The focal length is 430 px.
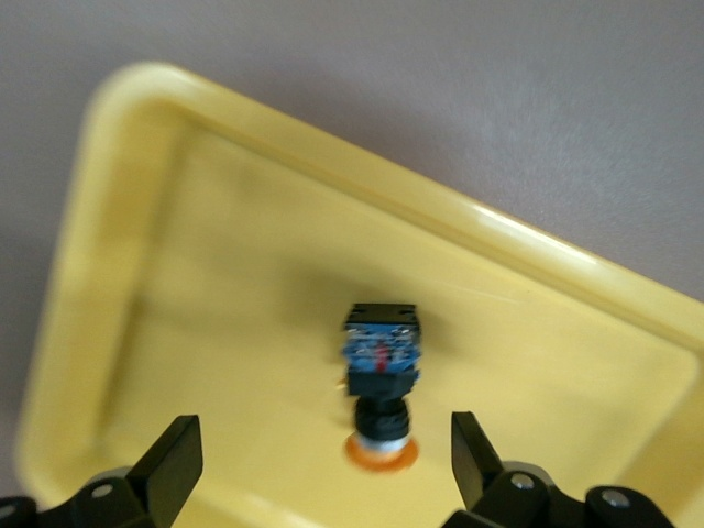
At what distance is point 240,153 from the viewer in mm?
209

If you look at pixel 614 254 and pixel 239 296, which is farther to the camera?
pixel 239 296

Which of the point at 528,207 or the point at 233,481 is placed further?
the point at 233,481

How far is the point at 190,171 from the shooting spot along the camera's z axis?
215 millimetres

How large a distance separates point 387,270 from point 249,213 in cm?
7.6

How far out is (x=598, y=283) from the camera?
18.2 centimetres

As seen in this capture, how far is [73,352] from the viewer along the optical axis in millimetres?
226

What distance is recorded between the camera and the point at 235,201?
8.49 inches

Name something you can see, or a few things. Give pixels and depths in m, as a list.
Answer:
- yellow-orange cap [381,458]: 0.209 m
- yellow tray [208,276]: 0.229 m

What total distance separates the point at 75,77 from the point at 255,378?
0.595 feet

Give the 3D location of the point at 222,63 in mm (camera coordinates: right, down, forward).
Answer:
(-62, -95, 199)

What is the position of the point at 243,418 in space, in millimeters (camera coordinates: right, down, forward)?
(-66, 90, 250)

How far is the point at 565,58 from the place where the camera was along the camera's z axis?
179 mm

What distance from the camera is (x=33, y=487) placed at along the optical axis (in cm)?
24.9

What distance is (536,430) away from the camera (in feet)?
0.741

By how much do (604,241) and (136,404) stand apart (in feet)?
0.900

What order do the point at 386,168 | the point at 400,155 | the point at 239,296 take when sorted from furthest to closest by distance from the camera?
the point at 239,296, the point at 400,155, the point at 386,168

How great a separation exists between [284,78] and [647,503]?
0.653 ft
